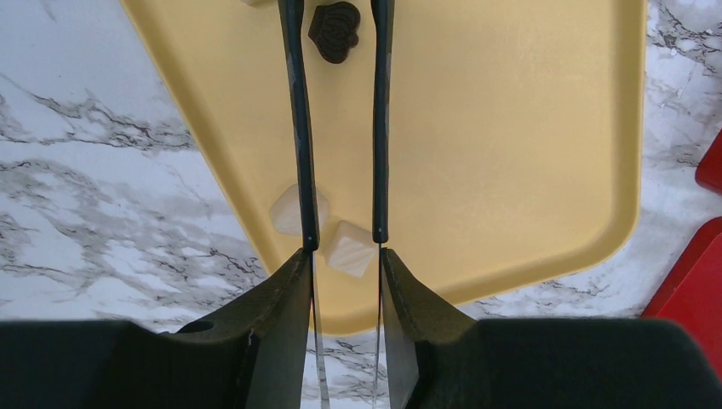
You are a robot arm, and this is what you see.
If the robot picked up the cream cube at [349, 253], which horizontal direction would it need to carry it to reach the yellow tray at [518, 72]?
A: right
B: left
A: right
Hey, in this wrist-cam shot, is the cream cube at [349, 253] down or up from the yellow tray at [518, 72]?
A: down
B: up
A: down
